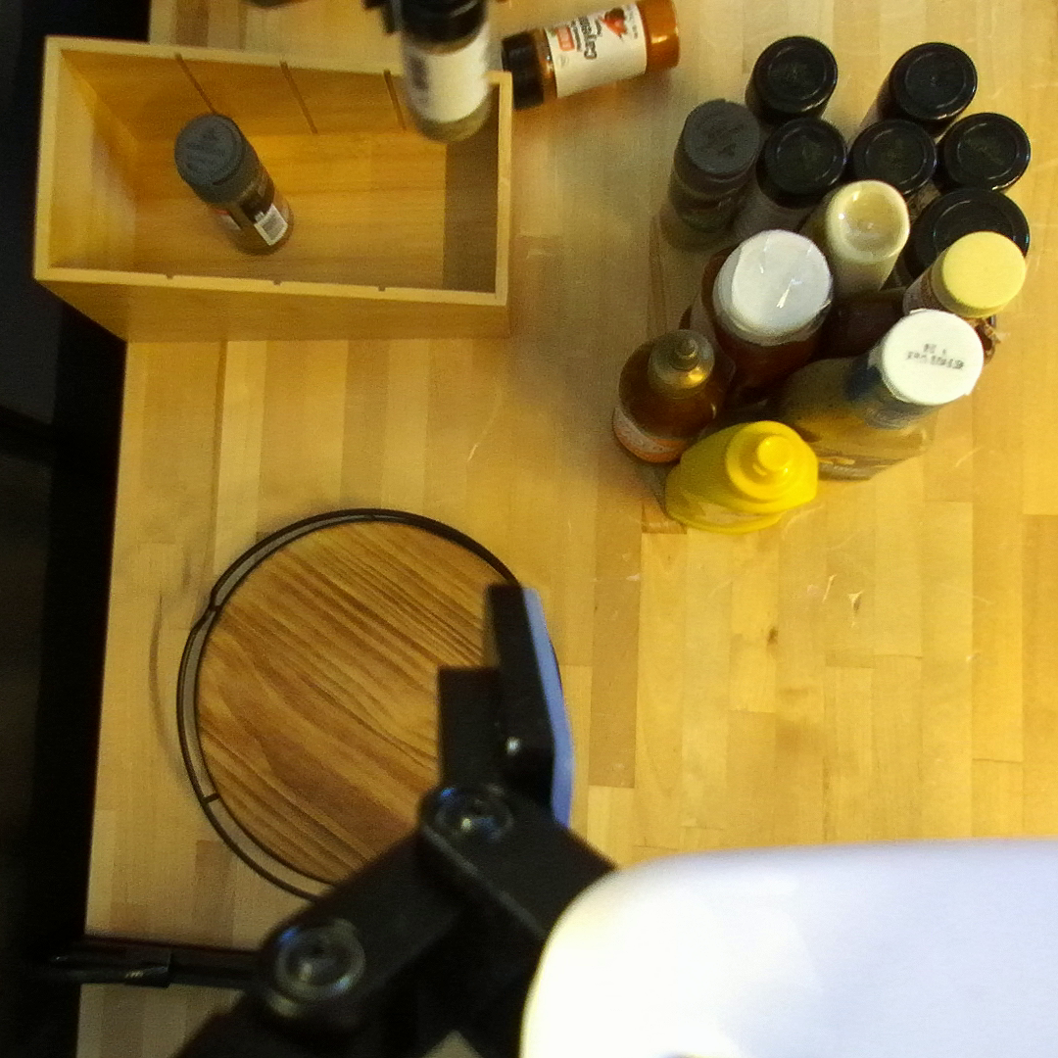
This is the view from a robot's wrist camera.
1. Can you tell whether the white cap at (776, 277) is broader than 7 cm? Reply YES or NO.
NO
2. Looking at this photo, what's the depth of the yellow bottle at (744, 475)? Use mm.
It's 517 mm away.
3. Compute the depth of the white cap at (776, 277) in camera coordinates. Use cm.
The camera is 51.1 cm from the white cap at (776, 277).
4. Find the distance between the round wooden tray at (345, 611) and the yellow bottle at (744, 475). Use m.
That's roughly 0.261 m.
